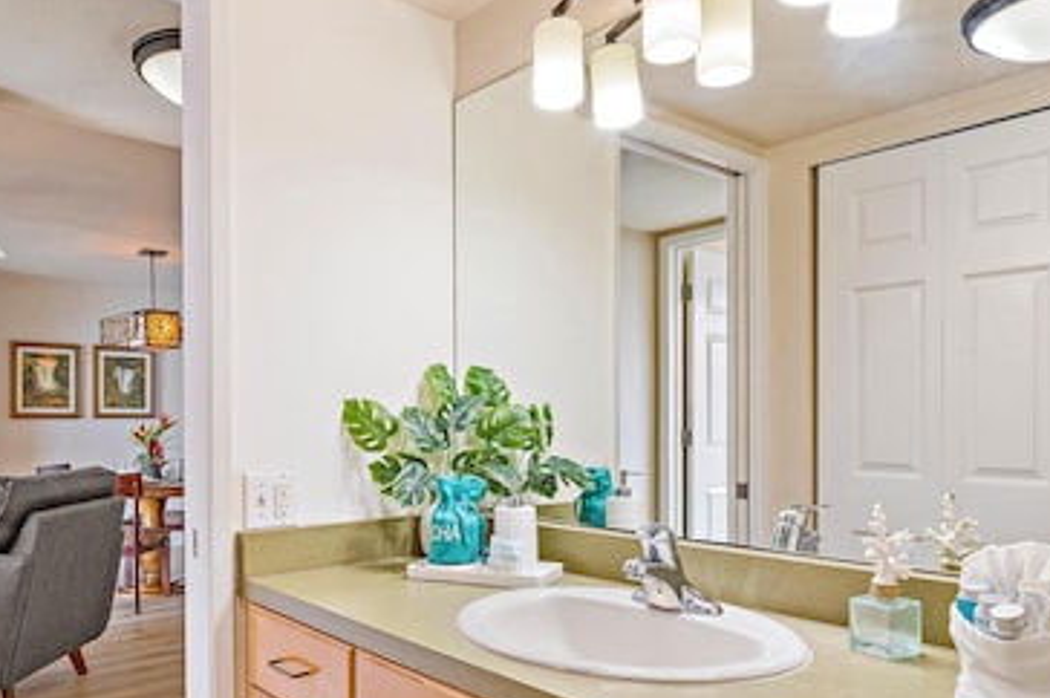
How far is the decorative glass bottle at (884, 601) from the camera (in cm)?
110.5
